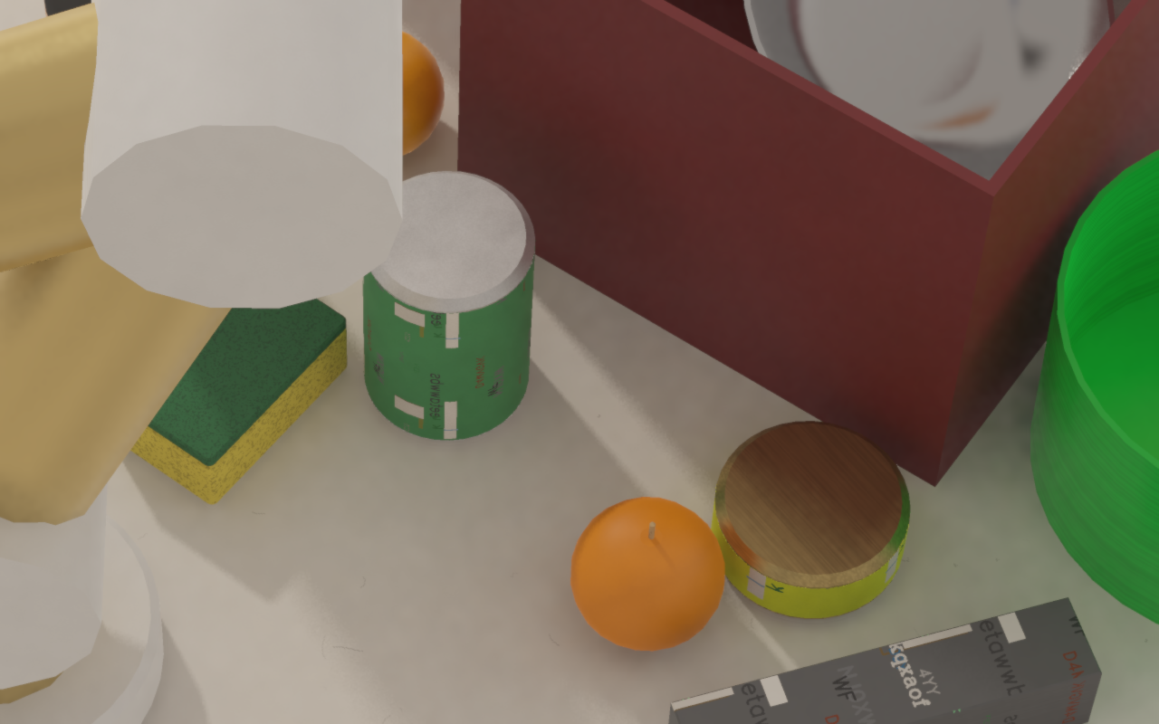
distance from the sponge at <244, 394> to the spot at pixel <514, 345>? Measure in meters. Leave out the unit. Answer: 0.12
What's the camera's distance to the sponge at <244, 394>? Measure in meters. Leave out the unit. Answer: 1.83
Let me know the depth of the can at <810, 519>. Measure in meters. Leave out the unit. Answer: 1.81
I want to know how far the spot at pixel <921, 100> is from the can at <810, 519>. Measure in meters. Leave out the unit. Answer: 0.21
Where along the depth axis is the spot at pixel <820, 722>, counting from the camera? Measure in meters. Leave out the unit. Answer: 1.74
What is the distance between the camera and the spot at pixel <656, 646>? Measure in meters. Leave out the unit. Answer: 1.78
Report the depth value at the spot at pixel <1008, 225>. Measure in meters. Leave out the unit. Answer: 1.72
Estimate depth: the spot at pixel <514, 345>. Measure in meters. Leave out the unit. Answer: 1.82
